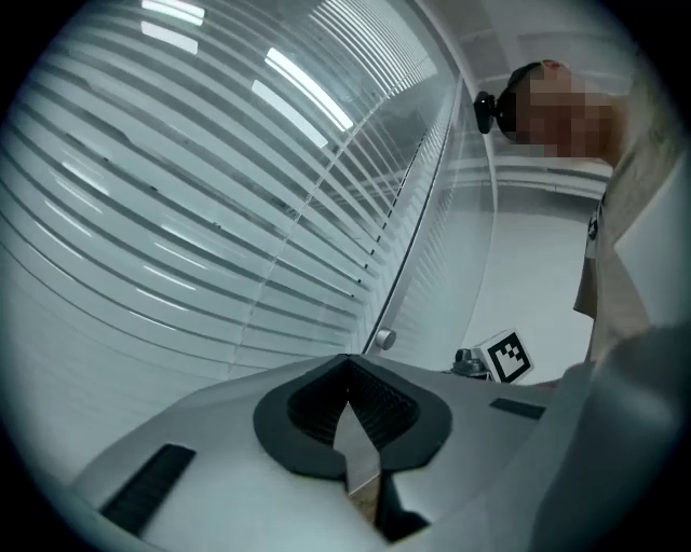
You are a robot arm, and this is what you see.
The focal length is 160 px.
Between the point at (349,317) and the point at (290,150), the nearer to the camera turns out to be the point at (290,150).
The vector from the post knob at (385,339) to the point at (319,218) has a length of 18.0 cm.
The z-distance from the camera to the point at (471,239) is 64.8 cm.
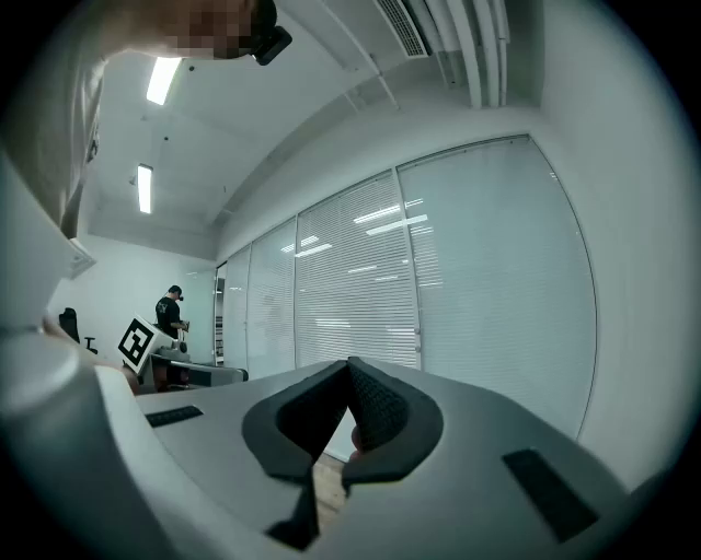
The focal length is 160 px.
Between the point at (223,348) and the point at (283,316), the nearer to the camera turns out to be the point at (283,316).
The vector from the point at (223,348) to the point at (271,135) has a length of 358.3 cm.
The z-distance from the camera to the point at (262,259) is 206.9 cm.
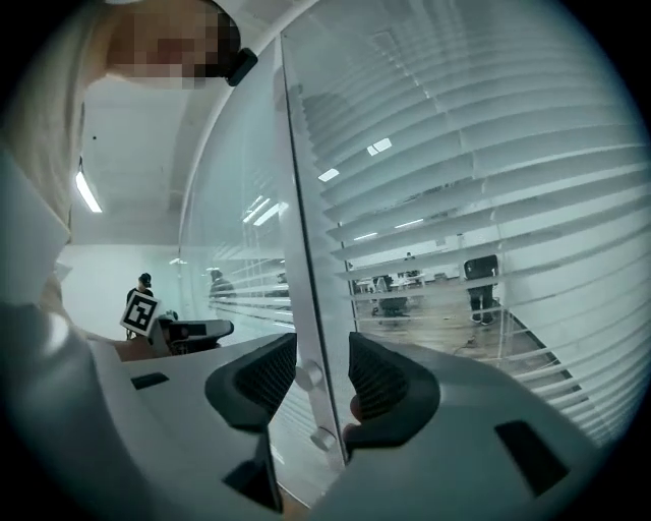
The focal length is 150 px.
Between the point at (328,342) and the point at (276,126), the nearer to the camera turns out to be the point at (328,342).
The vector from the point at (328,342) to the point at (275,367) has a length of 7.2 cm.
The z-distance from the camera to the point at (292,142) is 17.3 cm.
